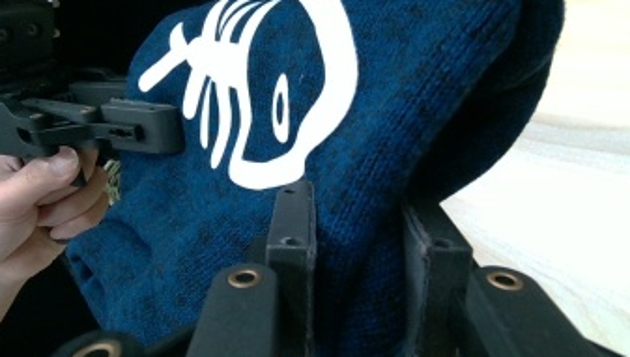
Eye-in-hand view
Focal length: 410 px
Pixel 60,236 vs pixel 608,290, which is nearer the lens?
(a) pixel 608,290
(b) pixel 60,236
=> a
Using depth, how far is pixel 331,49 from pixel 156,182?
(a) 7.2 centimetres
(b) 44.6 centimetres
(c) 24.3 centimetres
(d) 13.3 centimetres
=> d
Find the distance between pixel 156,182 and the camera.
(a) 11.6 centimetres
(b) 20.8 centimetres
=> b
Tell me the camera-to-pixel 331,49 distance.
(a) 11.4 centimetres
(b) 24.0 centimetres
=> a
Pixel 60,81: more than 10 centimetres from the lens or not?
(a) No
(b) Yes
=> b
